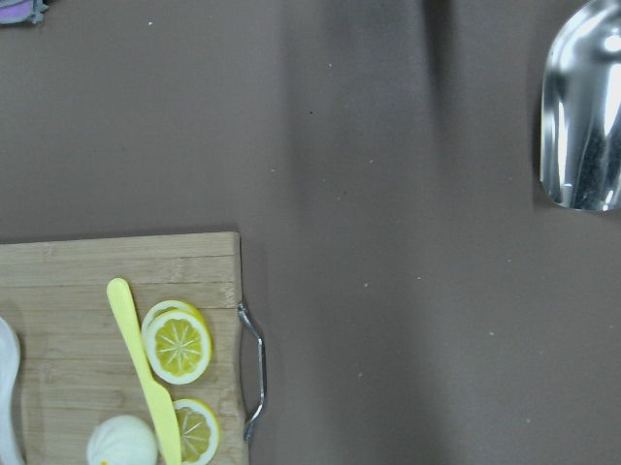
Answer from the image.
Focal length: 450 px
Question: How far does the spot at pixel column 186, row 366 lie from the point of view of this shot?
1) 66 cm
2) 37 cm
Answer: 2)

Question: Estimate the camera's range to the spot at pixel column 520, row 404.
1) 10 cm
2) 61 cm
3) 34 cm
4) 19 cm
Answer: 3)

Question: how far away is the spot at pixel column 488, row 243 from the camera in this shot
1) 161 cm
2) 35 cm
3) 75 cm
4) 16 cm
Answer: 2)

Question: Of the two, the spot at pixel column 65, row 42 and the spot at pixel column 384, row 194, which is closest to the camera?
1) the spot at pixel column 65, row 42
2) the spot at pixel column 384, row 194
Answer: 2)

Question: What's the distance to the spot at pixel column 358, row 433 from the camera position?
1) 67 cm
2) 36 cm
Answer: 2)

